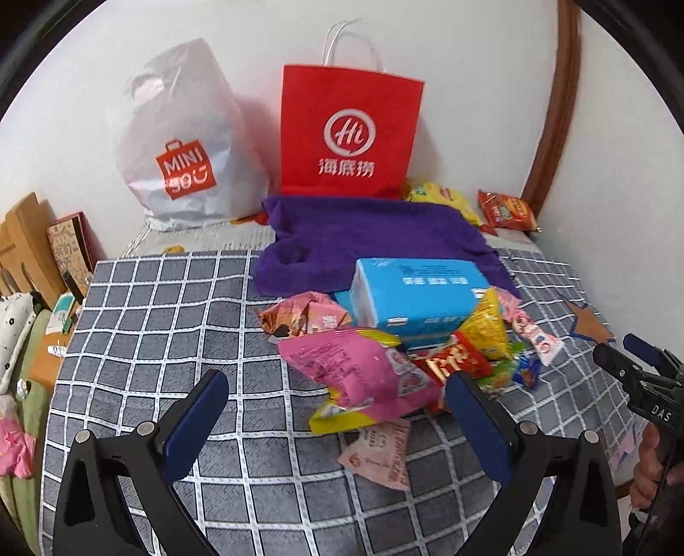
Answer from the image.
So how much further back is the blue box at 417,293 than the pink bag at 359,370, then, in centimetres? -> My estimate is 7 centimetres.
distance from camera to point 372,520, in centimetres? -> I'd say 14 centimetres.
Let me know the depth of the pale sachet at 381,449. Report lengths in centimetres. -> The depth is 17 centimetres.
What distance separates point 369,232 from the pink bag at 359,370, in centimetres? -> It comes to 30 centimetres.
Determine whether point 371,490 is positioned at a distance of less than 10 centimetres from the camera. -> No
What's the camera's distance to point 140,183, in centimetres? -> Approximately 32 centimetres.
